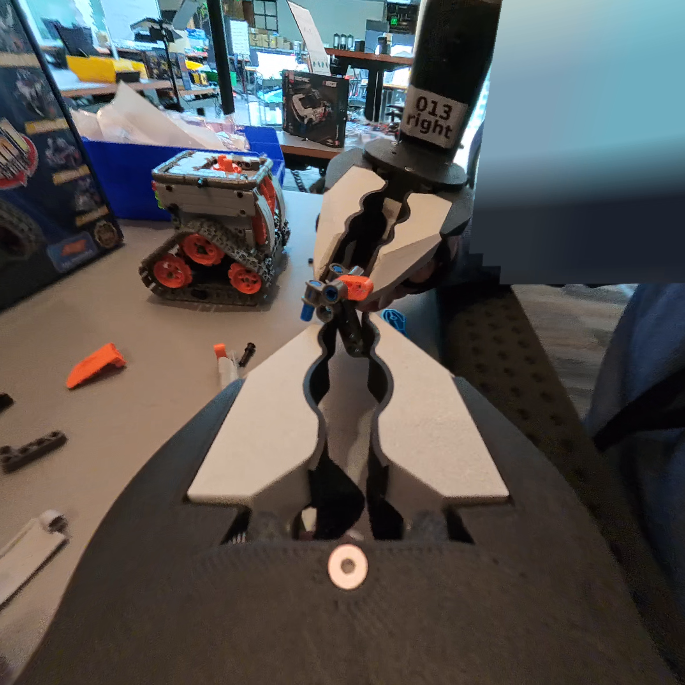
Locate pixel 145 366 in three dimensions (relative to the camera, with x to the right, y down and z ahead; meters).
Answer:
(-0.165, 0.020, 0.269)

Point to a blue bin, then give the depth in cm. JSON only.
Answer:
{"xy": [138, 169], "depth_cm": 43.5}

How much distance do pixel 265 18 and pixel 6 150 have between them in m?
6.866

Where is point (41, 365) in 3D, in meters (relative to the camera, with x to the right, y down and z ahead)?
(-0.245, 0.018, 0.264)

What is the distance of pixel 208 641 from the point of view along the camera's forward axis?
42 mm

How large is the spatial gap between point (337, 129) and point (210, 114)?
2625mm

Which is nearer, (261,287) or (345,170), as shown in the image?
(345,170)

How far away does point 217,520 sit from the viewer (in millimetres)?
59

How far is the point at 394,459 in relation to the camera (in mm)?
69

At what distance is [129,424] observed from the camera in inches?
8.92

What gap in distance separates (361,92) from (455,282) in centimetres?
408.2

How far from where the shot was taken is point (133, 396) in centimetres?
24.5

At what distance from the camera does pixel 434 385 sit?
0.091 metres

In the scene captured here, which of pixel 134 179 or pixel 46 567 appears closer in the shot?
pixel 46 567

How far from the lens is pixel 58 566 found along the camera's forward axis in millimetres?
163

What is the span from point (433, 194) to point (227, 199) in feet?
0.658

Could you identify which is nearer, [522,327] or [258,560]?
[258,560]

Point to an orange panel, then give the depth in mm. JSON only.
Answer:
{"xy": [96, 363], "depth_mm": 253}

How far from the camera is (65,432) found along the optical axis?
0.719 feet
